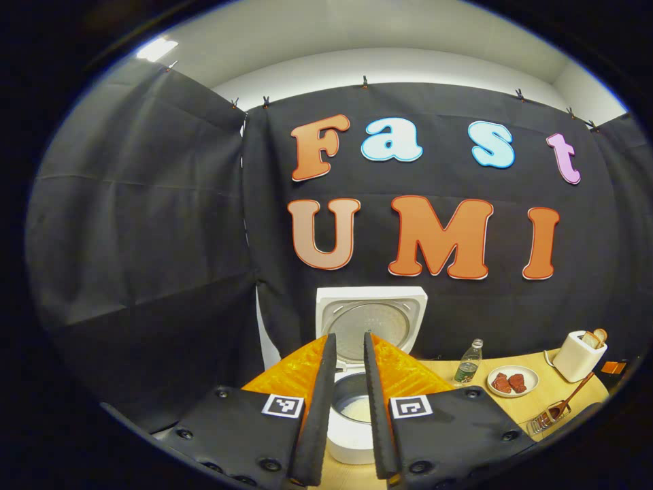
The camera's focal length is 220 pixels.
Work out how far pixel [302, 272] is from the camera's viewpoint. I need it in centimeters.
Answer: 93.8 cm.
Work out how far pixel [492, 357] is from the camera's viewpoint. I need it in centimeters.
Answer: 56.1 cm.
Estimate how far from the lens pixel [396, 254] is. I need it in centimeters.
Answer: 72.3 cm.
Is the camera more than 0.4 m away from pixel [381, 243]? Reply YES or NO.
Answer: YES.
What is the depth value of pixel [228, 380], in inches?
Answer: 29.4 in.
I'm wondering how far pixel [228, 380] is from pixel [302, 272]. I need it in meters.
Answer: 0.700 m.
